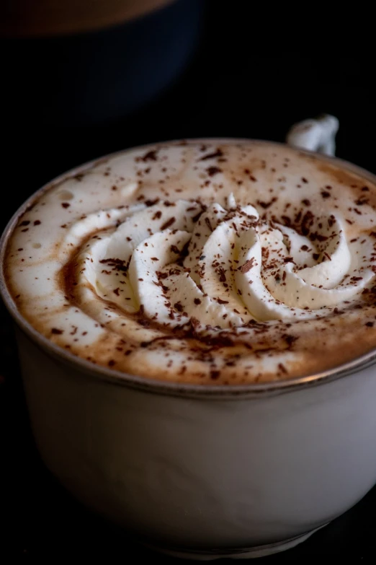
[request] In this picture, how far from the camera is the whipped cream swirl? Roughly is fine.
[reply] The camera is 10 inches from the whipped cream swirl.
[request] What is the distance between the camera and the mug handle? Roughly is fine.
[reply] Its depth is about 11 inches.
